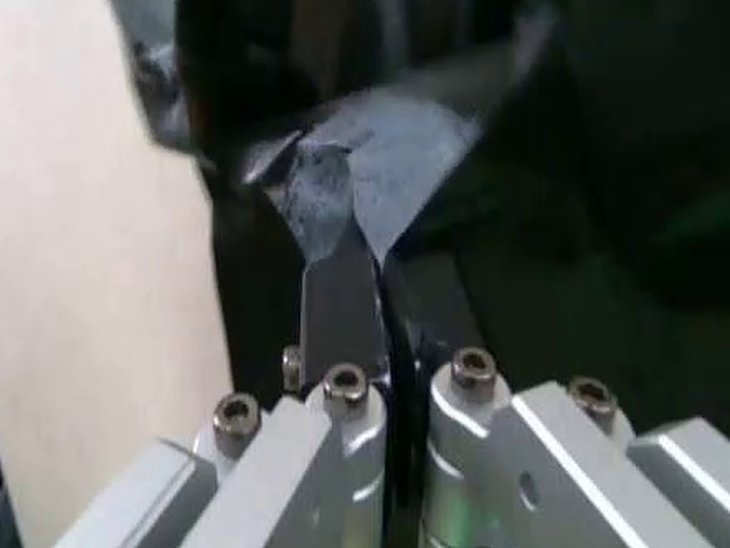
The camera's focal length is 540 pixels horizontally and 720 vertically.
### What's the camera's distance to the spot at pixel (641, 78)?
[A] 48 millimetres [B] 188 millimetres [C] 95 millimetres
[B] 188 millimetres

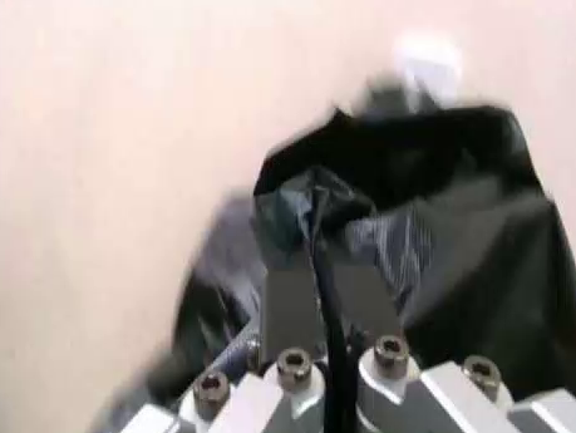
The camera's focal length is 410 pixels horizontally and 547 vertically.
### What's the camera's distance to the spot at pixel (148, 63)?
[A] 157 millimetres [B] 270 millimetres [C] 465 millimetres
[C] 465 millimetres

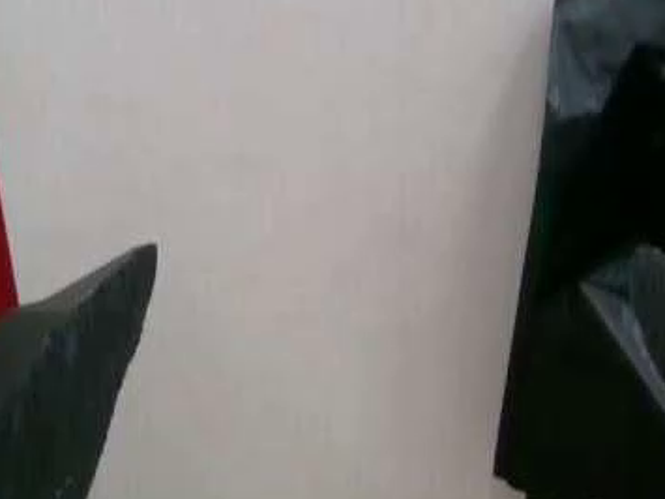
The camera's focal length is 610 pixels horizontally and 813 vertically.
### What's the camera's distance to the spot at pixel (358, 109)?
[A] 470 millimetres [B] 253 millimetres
[A] 470 millimetres

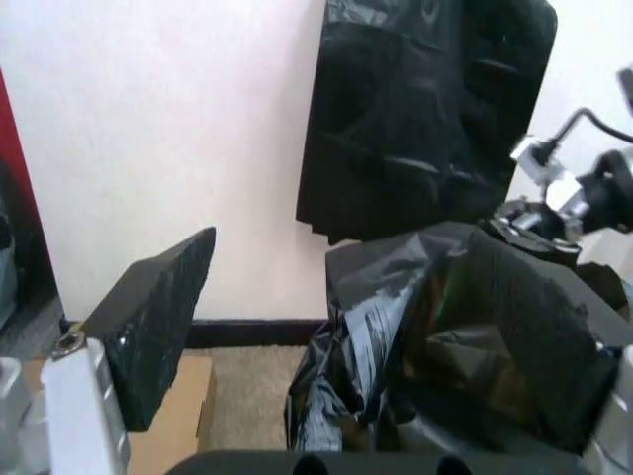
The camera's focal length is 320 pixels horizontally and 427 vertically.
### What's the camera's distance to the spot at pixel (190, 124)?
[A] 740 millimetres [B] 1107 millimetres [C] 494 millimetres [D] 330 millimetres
[C] 494 millimetres

